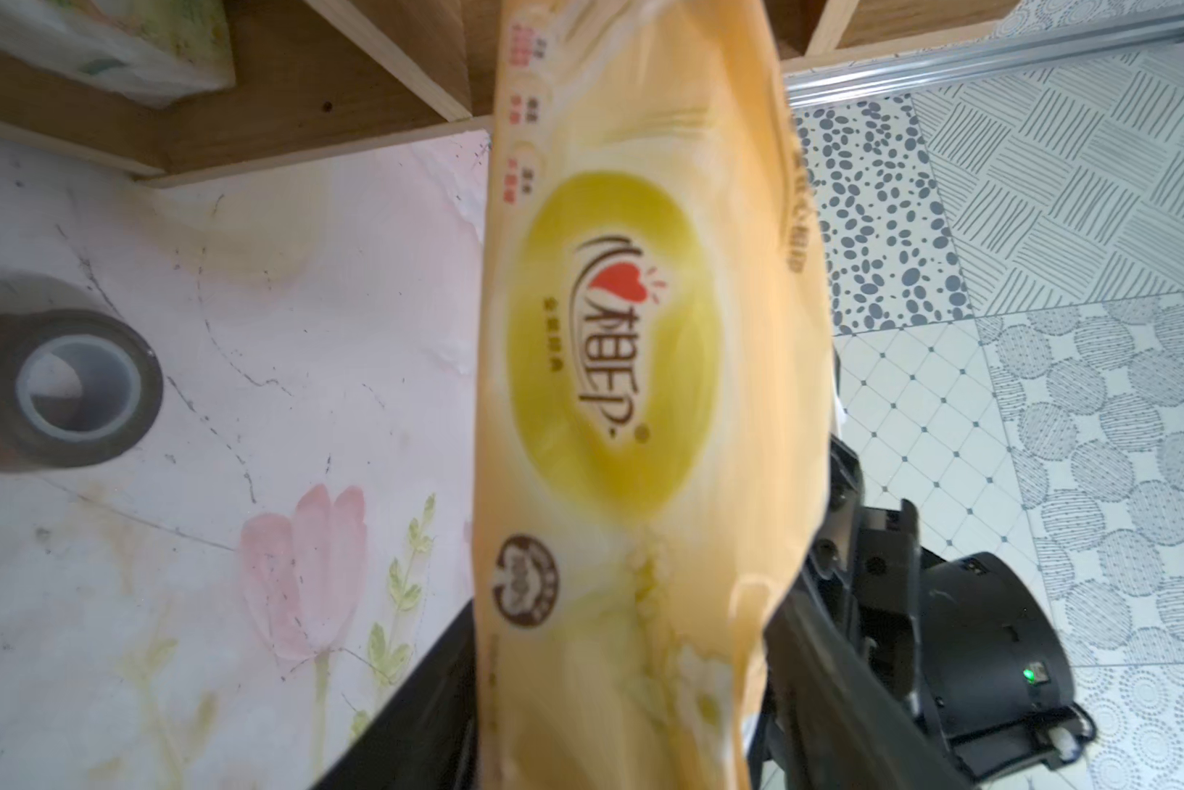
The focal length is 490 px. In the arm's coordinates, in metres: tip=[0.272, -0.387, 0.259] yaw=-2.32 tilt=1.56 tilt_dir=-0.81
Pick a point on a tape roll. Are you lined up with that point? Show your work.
Tape roll: pixel (62, 349)
Where the gripper would land if it went straight down: left of the picture
Offset right in the picture ≈ -0.043 m, ignoring height (the point only appears right of the landing spot because of the viewpoint)
Offset up in the picture ≈ 0.099 m
Picture right, in the arm's axes = (cos(yaw), sin(yaw)) = (cos(-2.32), sin(-2.32)) = (-0.681, -0.732)
Picture up, in the arm's axes = (-sin(yaw), cos(yaw)) = (0.732, -0.681)
Move = offset right × picture right + offset up × picture up = -0.043 × (-0.681, -0.732) + 0.099 × (0.732, -0.681) = (0.102, -0.036) m
Target = tip + move = (0.272, -0.387) + (0.102, -0.036) = (0.374, -0.423) m
Length of the move = √(0.102² + (-0.036)²) = 0.108 m
Lined up (within 0.02 m)? 0.108 ≥ 0.02, so no
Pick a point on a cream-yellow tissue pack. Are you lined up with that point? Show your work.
Cream-yellow tissue pack: pixel (657, 382)
Where the gripper would land if it went straight down: left of the picture
Offset right in the picture ≈ -0.051 m, ignoring height (the point only appears right of the landing spot because of the viewpoint)
Offset up in the picture ≈ -0.001 m
Picture right, in the arm's axes = (cos(yaw), sin(yaw)) = (cos(-2.32), sin(-2.32)) = (-0.681, -0.732)
Picture up, in the arm's axes = (-sin(yaw), cos(yaw)) = (0.732, -0.681)
Move = offset right × picture right + offset up × picture up = -0.051 × (-0.681, -0.732) + (-0.001) × (0.732, -0.681) = (0.034, 0.038) m
Target = tip + move = (0.272, -0.387) + (0.034, 0.038) = (0.306, -0.349) m
Length of the move = √(0.034² + 0.038²) = 0.051 m
Lined up (within 0.02 m)? 0.051 ≥ 0.02, so no
